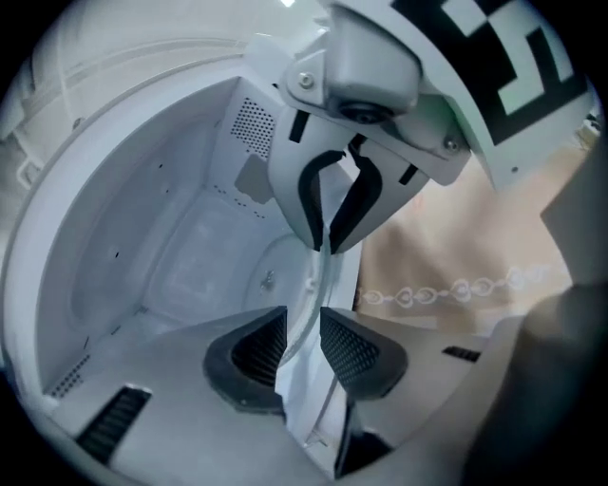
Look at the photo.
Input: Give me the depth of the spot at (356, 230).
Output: approximately 11.8 centimetres
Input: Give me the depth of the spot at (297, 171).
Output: approximately 9.3 centimetres
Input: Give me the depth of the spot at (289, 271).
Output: approximately 20.1 centimetres
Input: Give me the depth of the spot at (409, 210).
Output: approximately 14.7 centimetres
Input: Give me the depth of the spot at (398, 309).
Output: approximately 11.0 centimetres
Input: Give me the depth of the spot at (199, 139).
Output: approximately 12.5 centimetres
